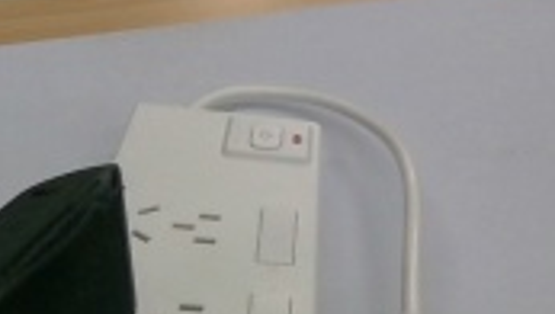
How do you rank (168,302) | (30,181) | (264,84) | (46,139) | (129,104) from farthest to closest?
(264,84)
(129,104)
(46,139)
(30,181)
(168,302)

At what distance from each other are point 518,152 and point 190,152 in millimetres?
177

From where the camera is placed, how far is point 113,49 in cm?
40.8

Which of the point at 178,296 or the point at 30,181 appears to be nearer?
the point at 178,296

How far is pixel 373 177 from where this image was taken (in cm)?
34.1

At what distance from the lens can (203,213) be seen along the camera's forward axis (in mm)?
277

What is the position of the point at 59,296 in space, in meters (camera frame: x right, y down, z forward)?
(-0.023, 0.015, 0.077)

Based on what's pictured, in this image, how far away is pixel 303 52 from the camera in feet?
1.397

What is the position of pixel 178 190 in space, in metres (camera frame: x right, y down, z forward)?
(-0.039, 0.013, 0.286)

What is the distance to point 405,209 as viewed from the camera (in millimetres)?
270

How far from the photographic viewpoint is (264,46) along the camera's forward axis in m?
0.426

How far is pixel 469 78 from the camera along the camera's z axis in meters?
0.419

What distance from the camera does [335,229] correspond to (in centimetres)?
31.2

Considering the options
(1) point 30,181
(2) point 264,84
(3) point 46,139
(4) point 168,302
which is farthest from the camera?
(2) point 264,84

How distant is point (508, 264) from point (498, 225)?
2.5 cm

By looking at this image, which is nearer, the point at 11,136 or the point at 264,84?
the point at 11,136

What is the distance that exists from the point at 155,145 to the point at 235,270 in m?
0.078

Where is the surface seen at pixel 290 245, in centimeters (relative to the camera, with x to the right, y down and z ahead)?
(0.6, 3.3, 26.7)

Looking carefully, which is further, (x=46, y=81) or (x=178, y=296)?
(x=46, y=81)

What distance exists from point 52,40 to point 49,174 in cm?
11.5

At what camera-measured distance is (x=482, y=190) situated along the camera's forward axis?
1.112 ft

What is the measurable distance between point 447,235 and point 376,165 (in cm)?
5.5

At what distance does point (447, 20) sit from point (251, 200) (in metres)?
0.257
